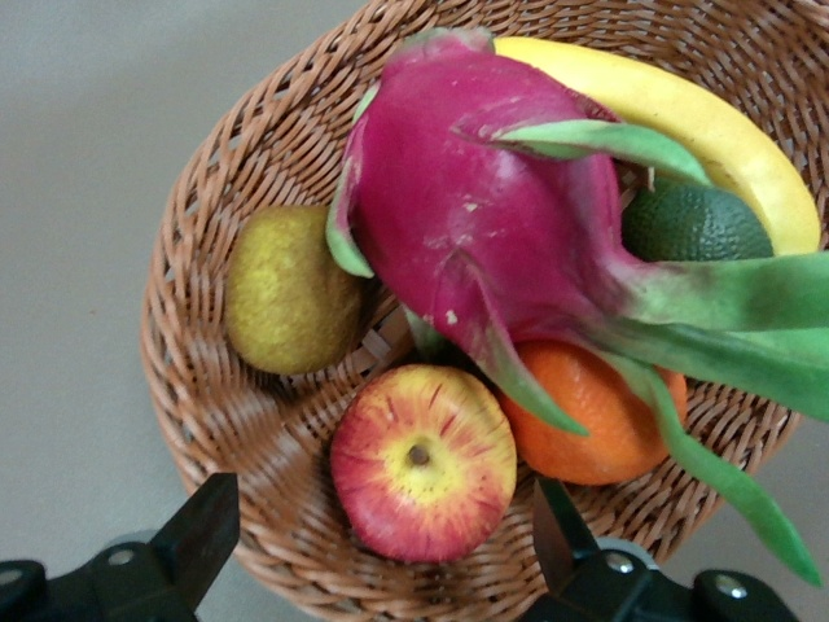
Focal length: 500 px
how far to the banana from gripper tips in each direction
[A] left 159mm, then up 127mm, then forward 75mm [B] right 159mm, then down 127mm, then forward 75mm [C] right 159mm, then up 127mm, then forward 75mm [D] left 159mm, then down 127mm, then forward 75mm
C
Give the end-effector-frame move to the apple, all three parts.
Right 12mm, then up 11mm, then forward 10mm
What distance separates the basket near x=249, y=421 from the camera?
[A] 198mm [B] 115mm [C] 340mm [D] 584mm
A
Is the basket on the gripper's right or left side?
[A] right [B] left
B
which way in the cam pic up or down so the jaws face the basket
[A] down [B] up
B
